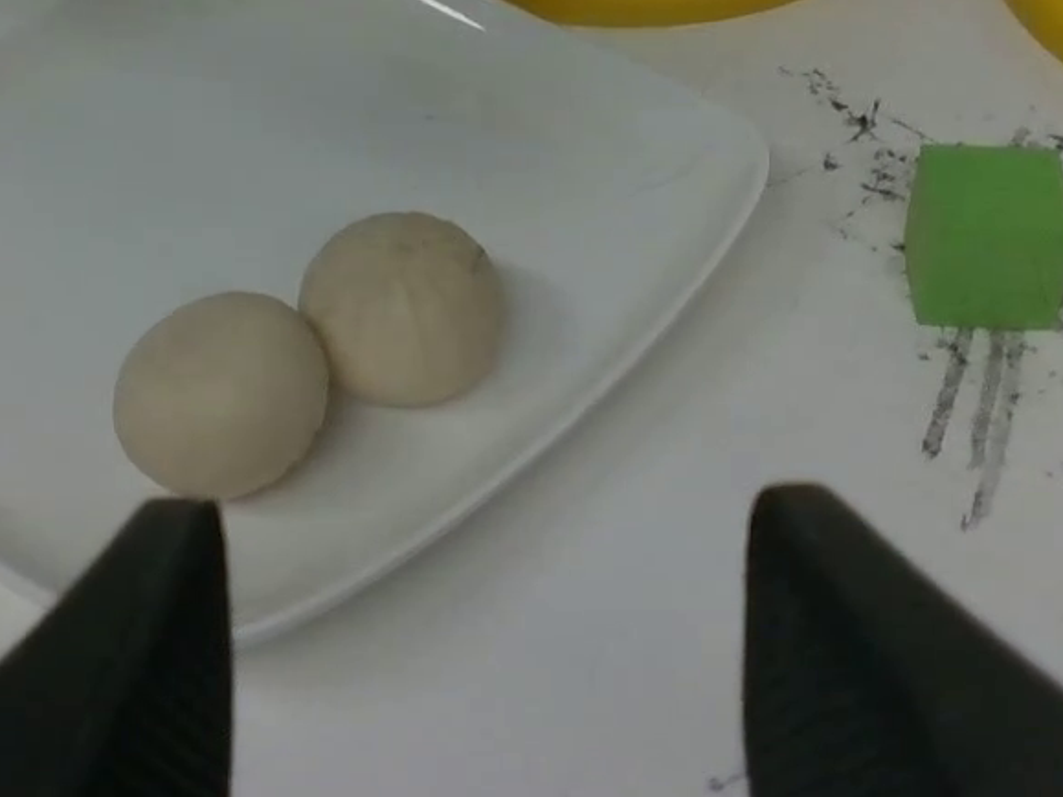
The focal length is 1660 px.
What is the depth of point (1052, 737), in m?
0.08
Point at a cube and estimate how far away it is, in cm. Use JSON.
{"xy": [994, 224], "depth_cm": 42.2}
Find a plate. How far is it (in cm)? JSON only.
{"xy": [276, 87], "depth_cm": 52.9}
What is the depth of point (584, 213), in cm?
47.4
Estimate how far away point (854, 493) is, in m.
0.40
